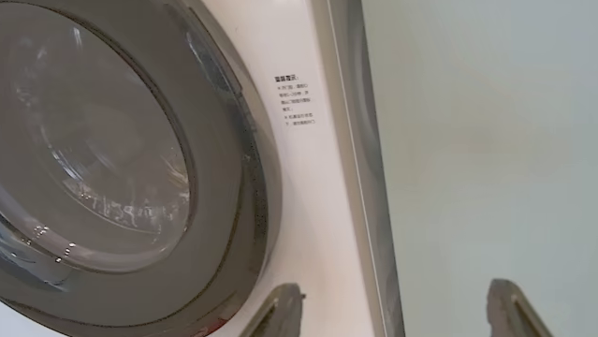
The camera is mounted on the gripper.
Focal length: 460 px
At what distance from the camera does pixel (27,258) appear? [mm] It's roughly 633 mm from the lens.
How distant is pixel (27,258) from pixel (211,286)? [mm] approx 261 mm
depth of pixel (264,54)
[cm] That's 44.3 cm.
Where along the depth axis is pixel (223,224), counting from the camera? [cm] 49.3 cm.
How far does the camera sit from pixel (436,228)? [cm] Maybe 47.0 cm.
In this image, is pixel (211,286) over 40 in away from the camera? Nope
